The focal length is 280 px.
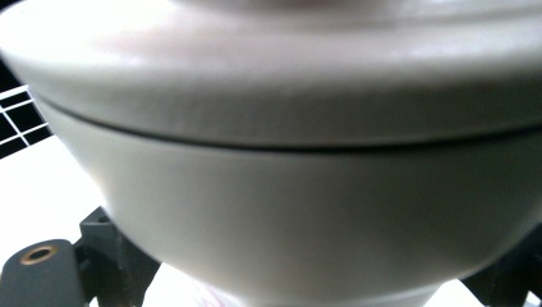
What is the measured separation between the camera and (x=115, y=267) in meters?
0.08

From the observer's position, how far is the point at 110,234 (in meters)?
0.08

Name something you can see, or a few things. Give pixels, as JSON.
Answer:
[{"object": "container", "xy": [288, 192]}]

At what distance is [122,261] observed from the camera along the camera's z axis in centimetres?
7.8
